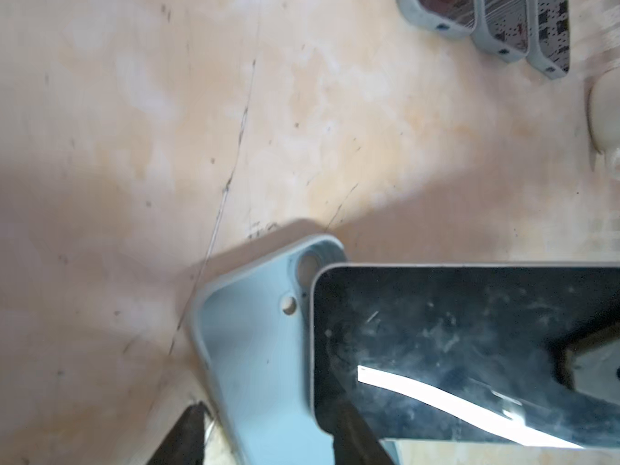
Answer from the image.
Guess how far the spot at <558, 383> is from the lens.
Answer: around 13.8 cm
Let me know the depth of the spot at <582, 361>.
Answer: around 13.2 cm
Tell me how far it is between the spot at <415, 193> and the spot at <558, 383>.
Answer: around 10.6 cm
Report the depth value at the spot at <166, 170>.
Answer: around 10.9 cm
